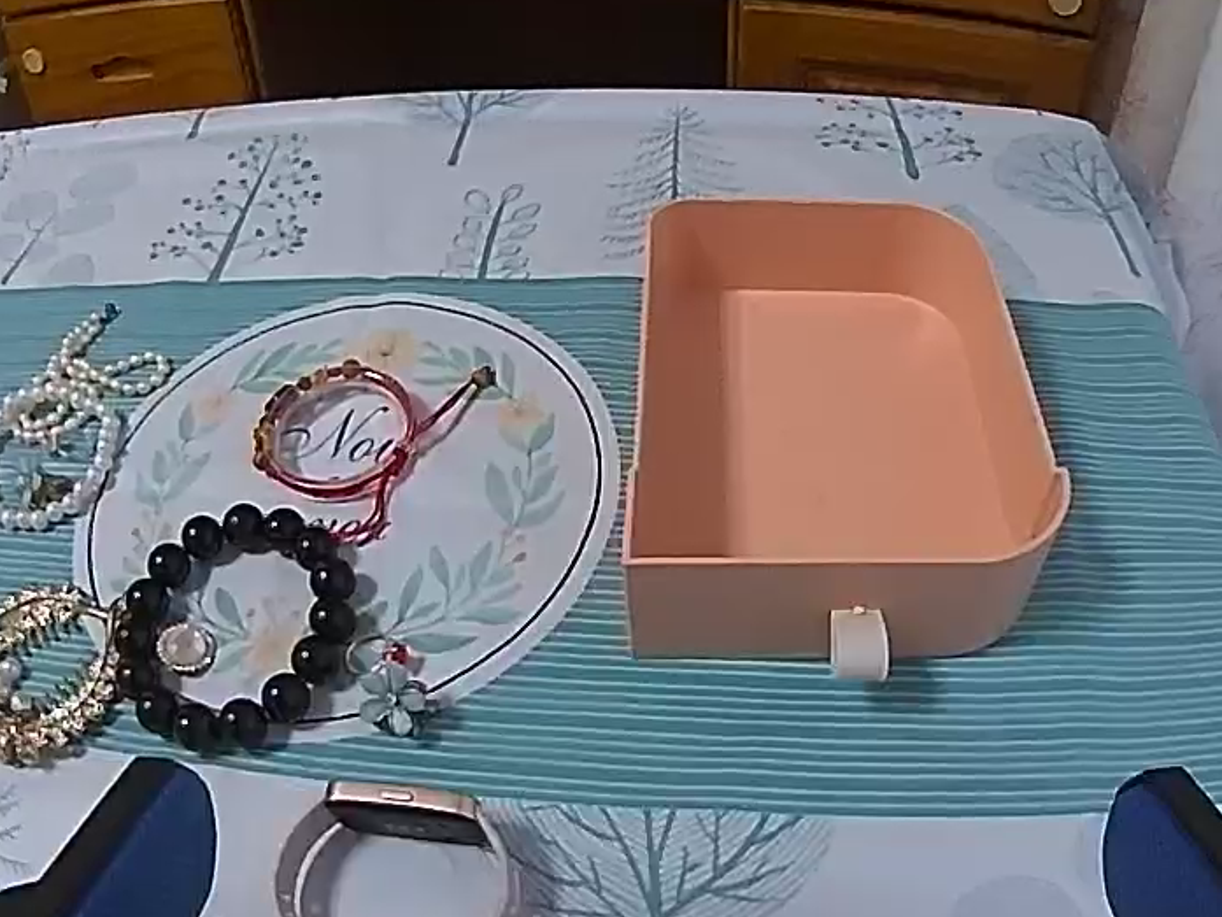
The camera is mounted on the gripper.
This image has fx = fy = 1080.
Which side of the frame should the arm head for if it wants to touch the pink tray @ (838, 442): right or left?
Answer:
right
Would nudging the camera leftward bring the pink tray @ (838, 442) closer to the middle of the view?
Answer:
no
